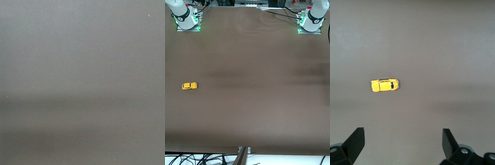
Estimate the camera's range to the spot at pixel column 34, row 112.
Answer: Around 55cm.
Length of the straight line joining the spot at pixel column 11, row 75 and the spot at pixel column 92, row 3?
Answer: Around 22cm.
Say how far the spot at pixel column 34, row 112 is from the spot at pixel column 135, row 148.
Answer: Around 23cm.
